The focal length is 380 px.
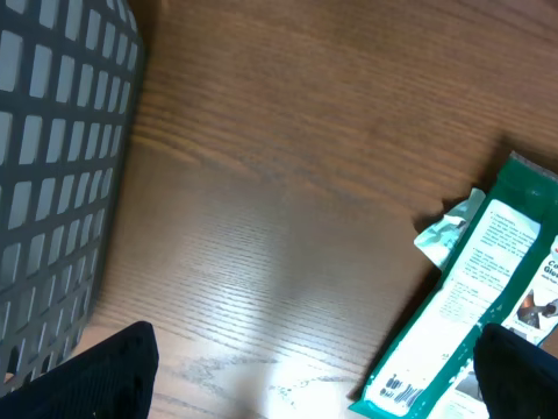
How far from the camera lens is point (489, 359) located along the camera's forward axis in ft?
0.277

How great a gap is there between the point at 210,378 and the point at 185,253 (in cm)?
14.0

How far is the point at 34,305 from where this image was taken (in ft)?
0.876

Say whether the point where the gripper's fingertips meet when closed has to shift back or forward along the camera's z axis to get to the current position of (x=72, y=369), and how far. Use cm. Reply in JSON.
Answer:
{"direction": "back", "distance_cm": 2.3}

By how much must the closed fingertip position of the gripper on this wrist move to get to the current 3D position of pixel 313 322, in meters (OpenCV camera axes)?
(0.029, 0.085, 0.298)

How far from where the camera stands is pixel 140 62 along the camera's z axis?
34.6cm

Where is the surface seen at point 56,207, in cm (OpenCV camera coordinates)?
(-14.7, -0.1, 26.2)

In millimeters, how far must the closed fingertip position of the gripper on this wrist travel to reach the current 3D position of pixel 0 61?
185

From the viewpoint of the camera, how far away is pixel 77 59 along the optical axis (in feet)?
0.786

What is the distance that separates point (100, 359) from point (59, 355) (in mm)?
315

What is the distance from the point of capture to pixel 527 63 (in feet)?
1.112

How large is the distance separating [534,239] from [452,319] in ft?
0.341

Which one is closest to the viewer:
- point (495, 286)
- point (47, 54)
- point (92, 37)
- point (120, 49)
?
point (47, 54)

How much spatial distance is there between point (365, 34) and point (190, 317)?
33.0 centimetres

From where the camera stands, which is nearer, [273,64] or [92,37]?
[92,37]

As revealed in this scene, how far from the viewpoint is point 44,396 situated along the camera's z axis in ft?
0.210

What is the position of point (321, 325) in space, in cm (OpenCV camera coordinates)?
(4.5, 12.1, 39.2)

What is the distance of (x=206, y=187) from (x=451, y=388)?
0.320 metres

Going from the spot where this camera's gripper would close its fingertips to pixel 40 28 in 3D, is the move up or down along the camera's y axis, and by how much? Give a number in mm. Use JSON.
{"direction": "up", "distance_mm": 125}

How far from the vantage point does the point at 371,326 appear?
0.389m

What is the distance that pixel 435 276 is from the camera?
37.6 centimetres

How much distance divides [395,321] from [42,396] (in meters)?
0.371

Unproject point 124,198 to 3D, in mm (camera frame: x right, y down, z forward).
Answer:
(-151, -11, 387)

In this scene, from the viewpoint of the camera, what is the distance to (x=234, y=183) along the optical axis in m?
0.376

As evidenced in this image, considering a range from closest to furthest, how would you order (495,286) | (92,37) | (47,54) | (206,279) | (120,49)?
(47,54)
(92,37)
(120,49)
(495,286)
(206,279)

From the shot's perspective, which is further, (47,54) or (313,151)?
(313,151)

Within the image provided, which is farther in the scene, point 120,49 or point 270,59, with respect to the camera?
point 270,59
